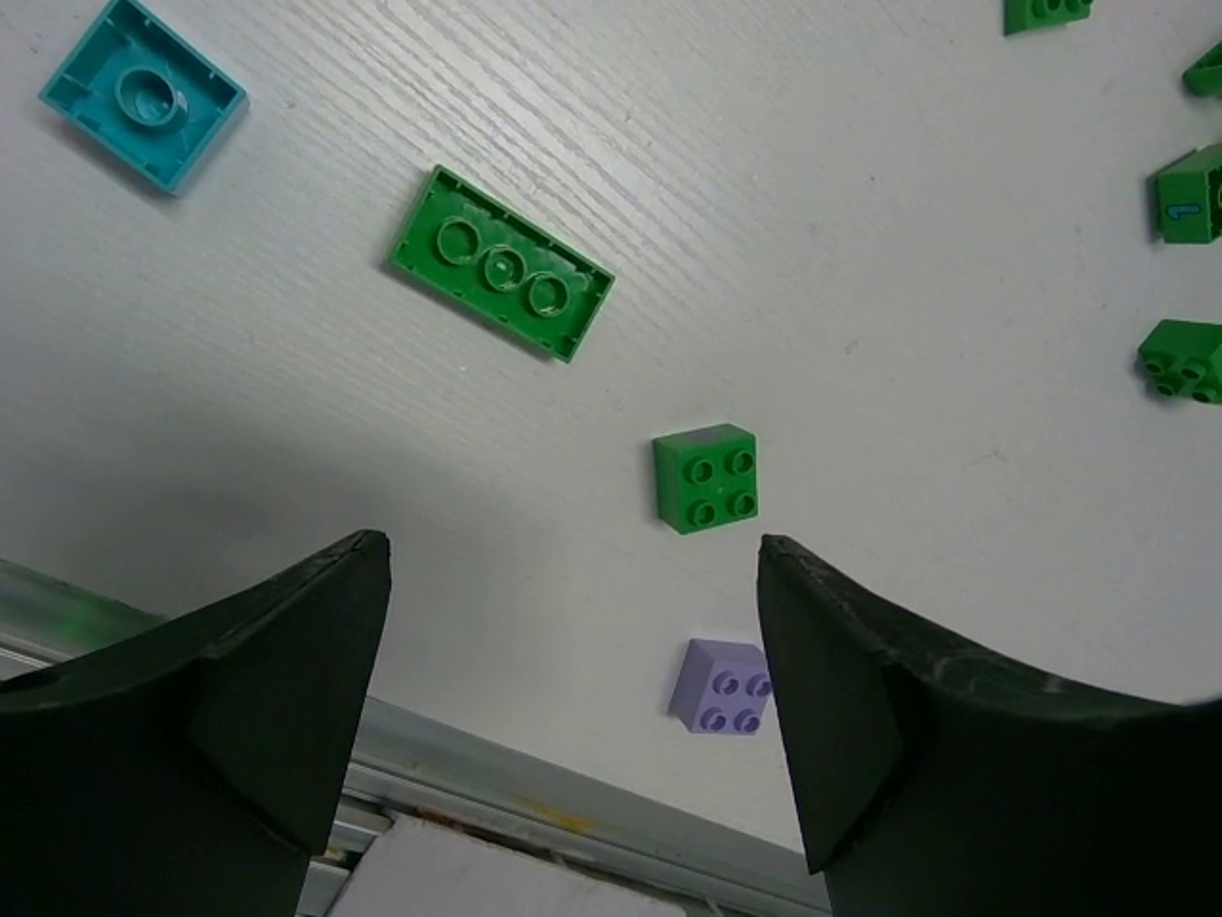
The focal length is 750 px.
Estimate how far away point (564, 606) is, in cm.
27.8
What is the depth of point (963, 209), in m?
0.29
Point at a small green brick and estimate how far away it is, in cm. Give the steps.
Location: (701, 467)
Endpoints: (703, 428), (710, 527)
Size in pixels = sqrt((710 - 703)**2 + (527 - 428)**2) = 99 px
Real size ~ 3.6 cm
Distance = focal length * real size / size in pixels = 750 * 3.6 / 99 = 27.3 cm
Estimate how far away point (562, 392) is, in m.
0.26
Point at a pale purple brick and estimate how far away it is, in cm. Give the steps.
Location: (722, 688)
Endpoints: (717, 732), (726, 643)
Size in pixels = sqrt((726 - 717)**2 + (732 - 643)**2) = 89 px
Real size ~ 3.5 cm
Distance = focal length * real size / size in pixels = 750 * 3.5 / 89 = 29.5 cm
